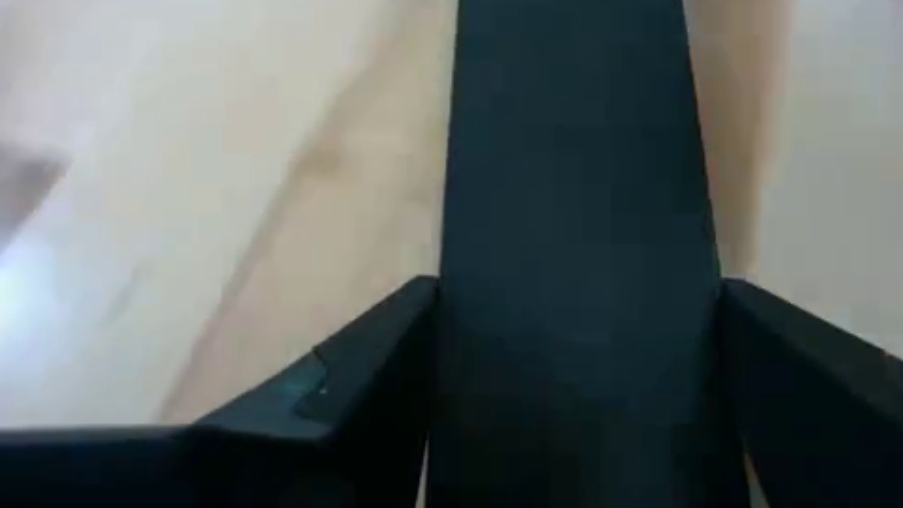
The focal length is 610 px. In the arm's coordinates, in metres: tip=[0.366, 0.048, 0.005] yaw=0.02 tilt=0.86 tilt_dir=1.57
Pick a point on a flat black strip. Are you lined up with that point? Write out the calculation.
Flat black strip: pixel (576, 229)
Going straight down, the gripper lands at: (581, 303)
Gap right in the picture ≈ -0.001 m
Gap up in the picture ≈ 0.012 m
Picture right, in the arm's axes = (cos(yaw), sin(yaw)) = (cos(0.02), sin(0.02)) = (1.000, 0.020)
Picture up, in the arm's axes = (-sin(yaw), cos(yaw)) = (-0.020, 1.000)
Move = gap right × picture right + gap up × picture up = -0.001 × (1.000, 0.020) + 0.012 × (-0.020, 1.000) = (-0.001, 0.012) m
Target = tip + move = (0.366, 0.048) + (-0.001, 0.012) = (0.365, 0.060) m
Length of the move = √((-0.001)² + 0.012²) = 0.012 m
Lined up (within 0.02 m)? 0.012 < 0.02, so yes
